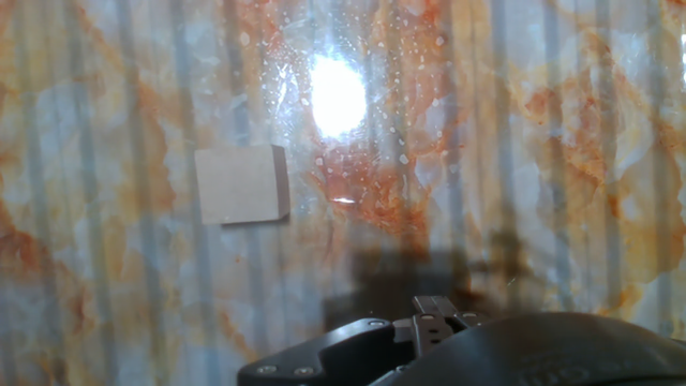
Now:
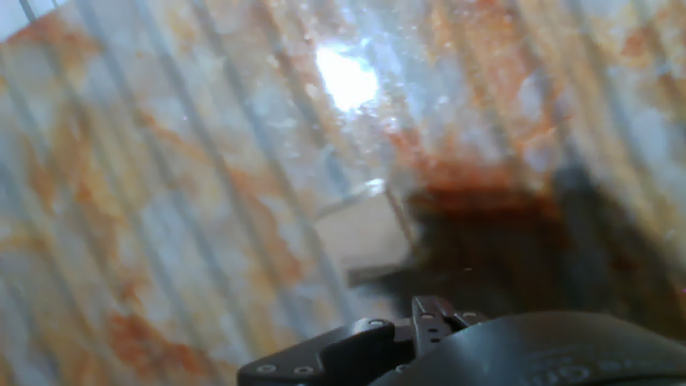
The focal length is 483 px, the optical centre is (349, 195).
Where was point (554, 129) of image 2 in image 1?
[447, 152]
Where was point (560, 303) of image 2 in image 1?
[403, 313]
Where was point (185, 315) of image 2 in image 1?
[43, 209]
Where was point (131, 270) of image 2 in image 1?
[5, 147]
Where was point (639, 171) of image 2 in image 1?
[507, 215]
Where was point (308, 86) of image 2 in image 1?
[243, 34]
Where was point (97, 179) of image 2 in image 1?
[7, 47]
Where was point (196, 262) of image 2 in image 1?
[74, 160]
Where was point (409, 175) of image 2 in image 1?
[308, 150]
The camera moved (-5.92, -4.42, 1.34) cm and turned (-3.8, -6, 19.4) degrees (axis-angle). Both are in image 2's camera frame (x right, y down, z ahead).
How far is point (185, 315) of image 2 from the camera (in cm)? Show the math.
In image 1: (43, 209)
Lens distortion: small
Without the rotation = (43, 209) rotated by (3.8, 6, -19.4) degrees = (126, 264)
Disparity in x = 126 - 185 = -59 px
Pixels from centre = 126 - 349 = -223 px
Depth = (focal length * move right - pixels from centre * move ahead) / disparity = (483 * (-5.92) - (-223) * 1.34) / (-59) = (-2859.36 - (-298.82)) / (-59) = -2560.54 / (-59) = 43.4 cm
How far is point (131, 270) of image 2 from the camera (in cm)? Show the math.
In image 1: (5, 147)
Lens distortion: small
Without the rotation = (5, 147) rotated by (3.8, 6, -19.4) degrees = (73, 221)
Disparity in x = 73 - 131 = -58 px
Pixels from centre = 73 - 349 = -276 px
Depth = (focal length * move right - pixels from centre * move ahead) / disparity = (483 * (-5.92) - (-276) * 1.34) / (-58) = (-2859.36 - (-369.84)) / (-58) = -2489.52 / (-58) = 42.9 cm
